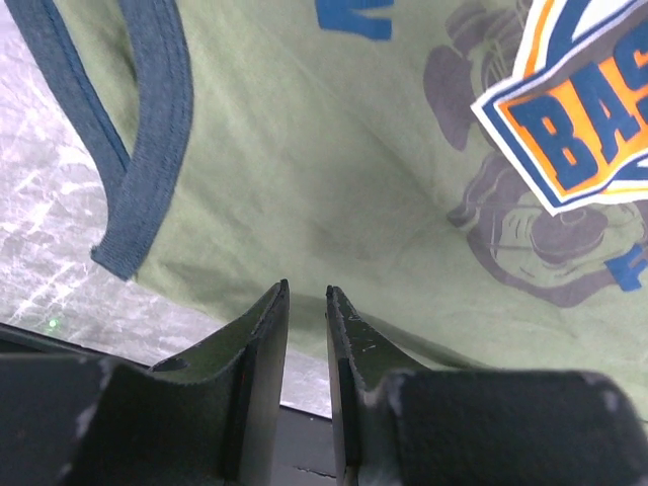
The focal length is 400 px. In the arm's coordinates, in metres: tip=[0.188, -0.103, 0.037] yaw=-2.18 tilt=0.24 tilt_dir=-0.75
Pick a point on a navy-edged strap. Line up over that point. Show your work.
Navy-edged strap: at (36, 17)
Where the gripper would land: (307, 245)
Gap right in the picture ≈ -0.076 m
Gap up in the picture ≈ 0.088 m
Picture right, in the arm's axes = (cos(yaw), sin(yaw)) = (cos(-2.18), sin(-2.18)) = (-0.572, -0.820)
Picture up, in the arm's axes = (-sin(yaw), cos(yaw)) = (0.820, -0.572)
Move = gap right × picture right + gap up × picture up = -0.076 × (-0.572, -0.820) + 0.088 × (0.820, -0.572) = (0.116, 0.012) m
Goal = tip + move = (0.188, -0.103) + (0.116, 0.012) = (0.304, -0.091) m
Distance to move = √(0.116² + 0.012²) = 0.117 m
Lined up already (within 0.02 m)? 0.117 ≥ 0.02, so no
